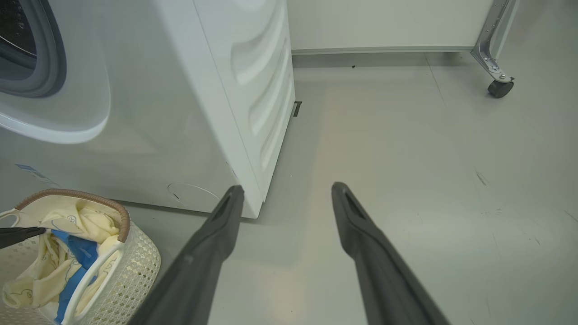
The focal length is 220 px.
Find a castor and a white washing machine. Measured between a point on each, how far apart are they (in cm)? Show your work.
Castor: at (499, 85), depth ≈ 63.3 cm
White washing machine: at (180, 112), depth ≈ 24.9 cm
Offset in the image plane ≈ 76.0 cm
Depth offset = 63.3 - 24.9 = 38.4 cm
Distance = √(offset in the image plane² + depth offset²) = √(76.0² + 38.4²) = 85.2 cm
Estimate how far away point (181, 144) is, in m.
0.295
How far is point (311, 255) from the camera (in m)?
0.414
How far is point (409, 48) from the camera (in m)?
0.746
